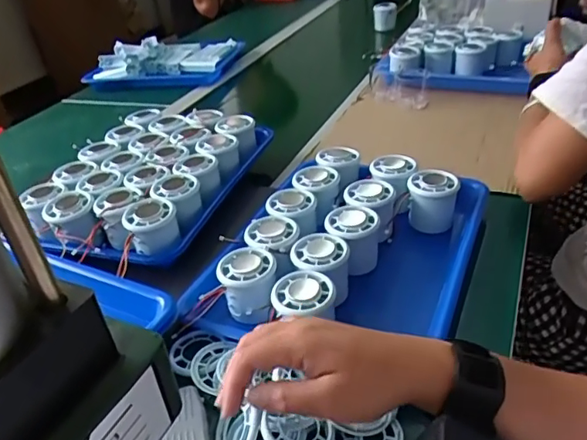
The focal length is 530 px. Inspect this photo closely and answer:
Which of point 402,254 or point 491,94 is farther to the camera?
point 491,94

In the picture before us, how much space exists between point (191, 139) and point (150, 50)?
0.597 meters

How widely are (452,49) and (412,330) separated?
2.403 feet

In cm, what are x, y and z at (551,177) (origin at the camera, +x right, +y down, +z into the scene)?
(29.6, -4.8, 60.4)

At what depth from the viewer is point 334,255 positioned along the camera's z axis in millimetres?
506

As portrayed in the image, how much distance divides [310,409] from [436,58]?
3.011 feet

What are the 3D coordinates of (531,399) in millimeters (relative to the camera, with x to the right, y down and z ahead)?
(159, 120, 351)

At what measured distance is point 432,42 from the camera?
1114 mm

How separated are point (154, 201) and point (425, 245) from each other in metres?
0.325

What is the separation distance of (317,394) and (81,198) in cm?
41.1

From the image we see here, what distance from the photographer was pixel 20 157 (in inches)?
36.64

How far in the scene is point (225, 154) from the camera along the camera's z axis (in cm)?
67.9

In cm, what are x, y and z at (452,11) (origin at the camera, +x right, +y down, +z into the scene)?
(43.4, -57.1, 143.5)

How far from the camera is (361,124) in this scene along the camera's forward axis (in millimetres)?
976

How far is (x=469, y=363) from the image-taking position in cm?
34.4

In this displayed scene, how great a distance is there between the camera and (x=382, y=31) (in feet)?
4.556

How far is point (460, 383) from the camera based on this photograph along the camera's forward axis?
33.4 centimetres

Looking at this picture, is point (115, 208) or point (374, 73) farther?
point (374, 73)

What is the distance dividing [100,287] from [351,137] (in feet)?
1.999

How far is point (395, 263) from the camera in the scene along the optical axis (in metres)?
0.607

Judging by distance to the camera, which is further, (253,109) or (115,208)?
(253,109)

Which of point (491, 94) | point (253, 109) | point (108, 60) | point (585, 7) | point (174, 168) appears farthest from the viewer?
point (253, 109)

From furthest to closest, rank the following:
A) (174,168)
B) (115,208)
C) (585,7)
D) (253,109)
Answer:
(253,109), (585,7), (174,168), (115,208)
